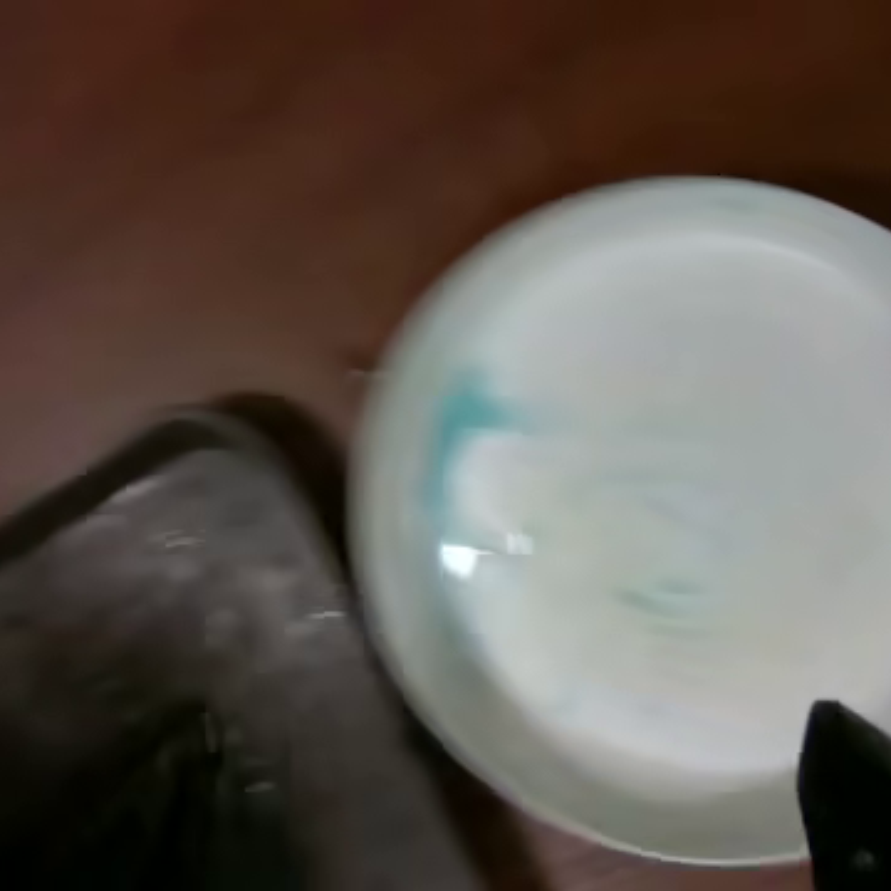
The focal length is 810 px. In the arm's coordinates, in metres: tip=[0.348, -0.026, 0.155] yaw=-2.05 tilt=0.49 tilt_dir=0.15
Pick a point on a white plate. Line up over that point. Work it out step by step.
White plate: pixel (716, 516)
Going straight down, the gripper lands at: (670, 542)
Offset right in the image ≈ 0.013 m
Offset up in the image ≈ 0.009 m
Image right, in the arm's axes = (cos(yaw), sin(yaw)) = (cos(-2.05), sin(-2.05)) = (-0.461, -0.887)
Image up, in the arm's axes = (-sin(yaw), cos(yaw)) = (0.887, -0.461)
Move = offset right × image right + offset up × image up = 0.013 × (-0.461, -0.887) + 0.009 × (0.887, -0.461) = (0.002, -0.016) m
New position = tip + move = (0.348, -0.026) + (0.002, -0.016) = (0.350, -0.042) m
Length of the move = √(0.002² + (-0.016)²) = 0.016 m
Lined up before the move (within 0.02 m)? 0.016 < 0.02, so yes
